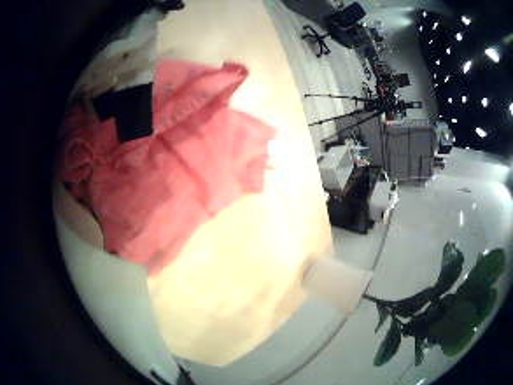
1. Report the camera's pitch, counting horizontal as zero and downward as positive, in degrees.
61 deg
